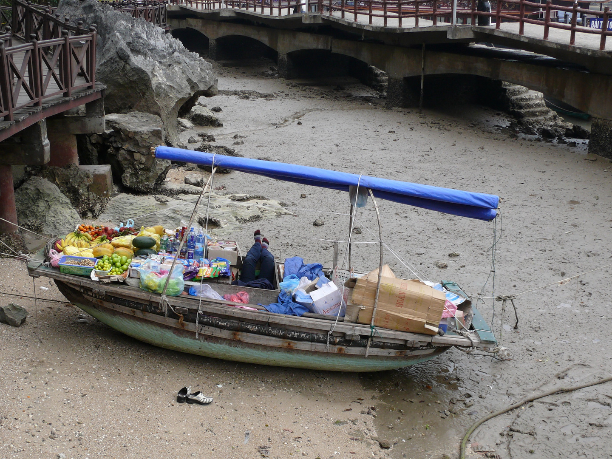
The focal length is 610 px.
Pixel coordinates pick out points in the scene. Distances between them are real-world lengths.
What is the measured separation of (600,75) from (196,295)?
1263cm

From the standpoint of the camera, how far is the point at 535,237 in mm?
11352

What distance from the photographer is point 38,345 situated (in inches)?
274

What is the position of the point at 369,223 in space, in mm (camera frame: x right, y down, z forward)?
(1237, -112, 12059)

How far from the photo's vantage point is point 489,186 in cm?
1397

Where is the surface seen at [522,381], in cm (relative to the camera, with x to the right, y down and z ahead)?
(259, 182, 747)

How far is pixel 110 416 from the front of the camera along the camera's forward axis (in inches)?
236

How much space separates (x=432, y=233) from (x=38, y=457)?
811 cm

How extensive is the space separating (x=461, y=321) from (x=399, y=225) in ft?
16.2

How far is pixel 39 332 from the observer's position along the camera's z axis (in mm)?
7269

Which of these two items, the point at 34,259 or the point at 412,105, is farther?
the point at 412,105

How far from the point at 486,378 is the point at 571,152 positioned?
10.9 metres

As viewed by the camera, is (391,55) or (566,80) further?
(391,55)

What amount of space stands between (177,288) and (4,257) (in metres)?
3.89

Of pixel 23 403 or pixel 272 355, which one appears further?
pixel 272 355

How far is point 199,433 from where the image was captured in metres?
6.03

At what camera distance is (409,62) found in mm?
21721

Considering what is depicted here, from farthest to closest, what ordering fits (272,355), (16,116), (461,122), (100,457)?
(461,122), (16,116), (272,355), (100,457)

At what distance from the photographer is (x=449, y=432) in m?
6.59

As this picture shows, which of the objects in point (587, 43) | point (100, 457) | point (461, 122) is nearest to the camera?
point (100, 457)

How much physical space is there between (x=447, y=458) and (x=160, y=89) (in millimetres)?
11067

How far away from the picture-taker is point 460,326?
276 inches

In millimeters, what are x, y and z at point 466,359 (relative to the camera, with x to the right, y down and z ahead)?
(2044, 1663, 7959)
